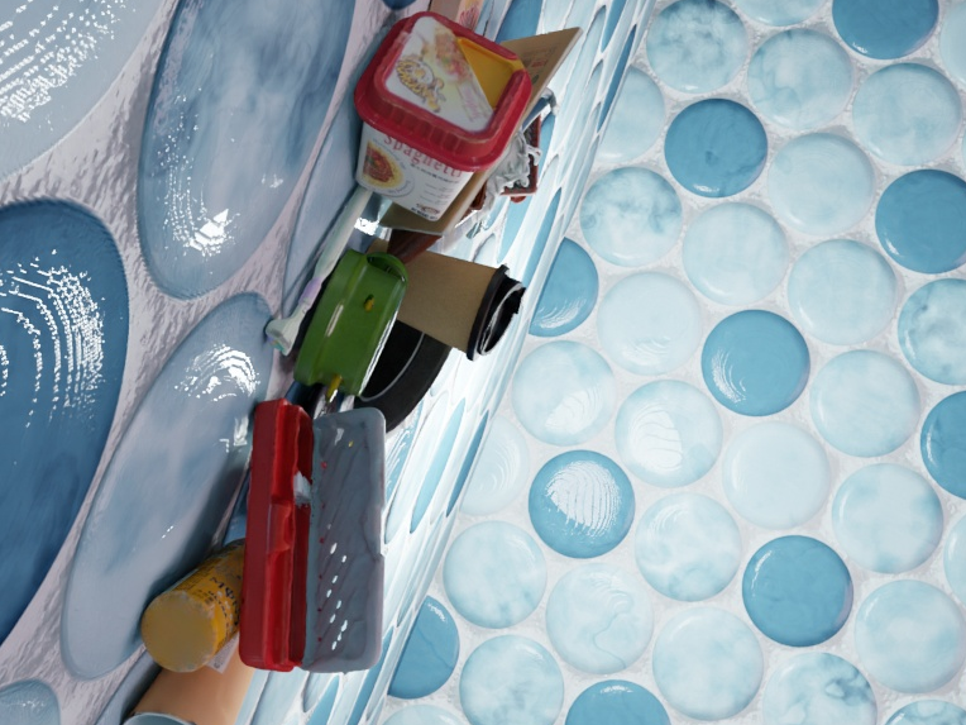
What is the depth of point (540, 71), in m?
0.99
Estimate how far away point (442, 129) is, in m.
0.83
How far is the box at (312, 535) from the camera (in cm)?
88.0
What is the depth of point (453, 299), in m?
1.01
